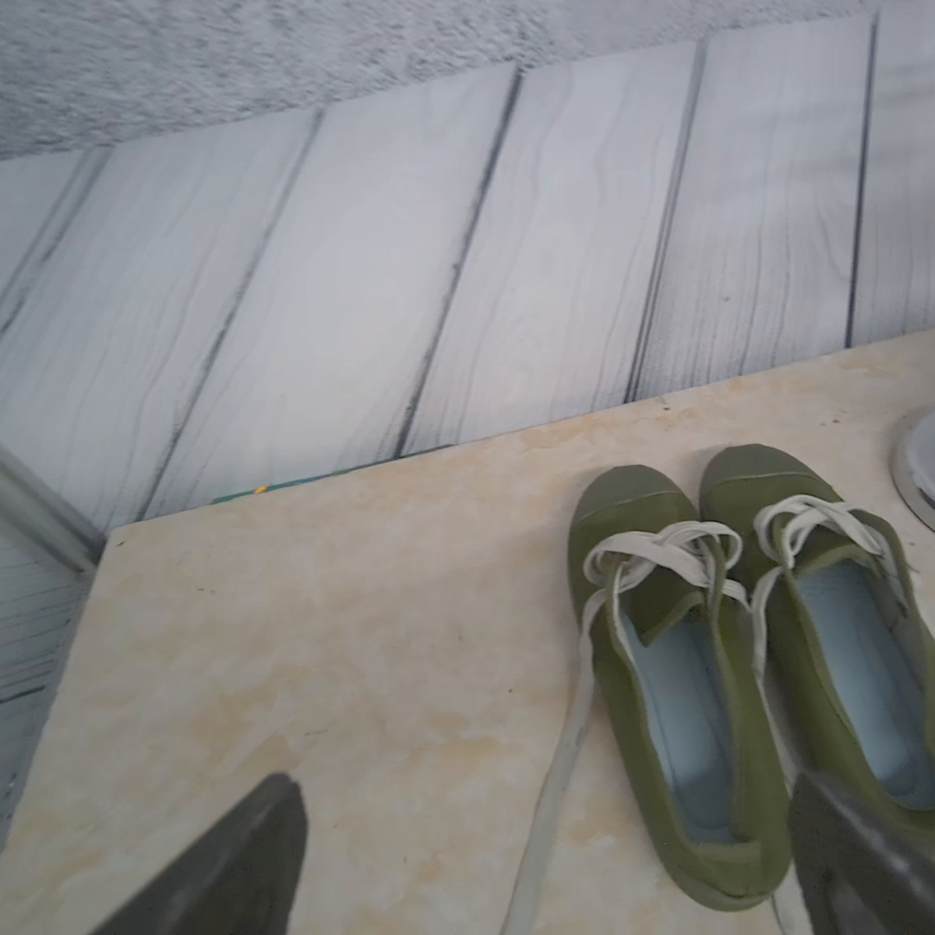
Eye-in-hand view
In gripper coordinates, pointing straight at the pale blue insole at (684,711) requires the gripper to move down.
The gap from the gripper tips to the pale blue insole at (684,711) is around 21cm.
